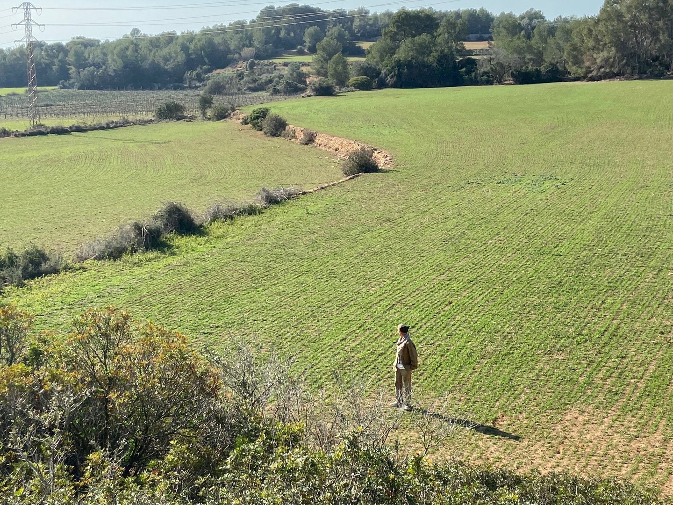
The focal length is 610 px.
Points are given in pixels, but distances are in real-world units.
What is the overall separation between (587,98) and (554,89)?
31.4ft

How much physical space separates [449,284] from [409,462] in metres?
12.5

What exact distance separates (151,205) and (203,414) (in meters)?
26.5

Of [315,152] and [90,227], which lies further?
[315,152]

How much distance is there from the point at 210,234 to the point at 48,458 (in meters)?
19.9

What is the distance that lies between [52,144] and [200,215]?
121 feet

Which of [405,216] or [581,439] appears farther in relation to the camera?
[405,216]

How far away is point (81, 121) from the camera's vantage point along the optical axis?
79250mm

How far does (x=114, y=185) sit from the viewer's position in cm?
3912

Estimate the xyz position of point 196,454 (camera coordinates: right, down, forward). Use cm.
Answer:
(-176, 254, 770)

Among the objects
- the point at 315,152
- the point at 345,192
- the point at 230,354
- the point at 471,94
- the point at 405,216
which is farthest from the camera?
the point at 471,94

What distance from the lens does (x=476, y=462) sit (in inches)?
415

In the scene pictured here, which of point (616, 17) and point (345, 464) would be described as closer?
point (345, 464)

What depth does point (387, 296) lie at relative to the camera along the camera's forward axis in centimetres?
1858

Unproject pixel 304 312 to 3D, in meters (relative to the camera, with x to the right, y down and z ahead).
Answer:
(-0.92, 1.72, 17.61)

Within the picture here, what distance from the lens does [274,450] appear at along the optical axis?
24.4 feet

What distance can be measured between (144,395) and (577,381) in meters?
9.32

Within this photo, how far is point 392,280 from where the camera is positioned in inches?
784

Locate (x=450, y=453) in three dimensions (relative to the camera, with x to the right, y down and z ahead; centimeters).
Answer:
(202, 354, 1079)

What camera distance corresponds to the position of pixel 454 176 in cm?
3619

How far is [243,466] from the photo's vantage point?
6.87 meters

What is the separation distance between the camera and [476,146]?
46.7 metres

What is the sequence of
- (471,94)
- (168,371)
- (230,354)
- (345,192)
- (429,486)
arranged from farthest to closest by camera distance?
(471,94)
(345,192)
(230,354)
(168,371)
(429,486)
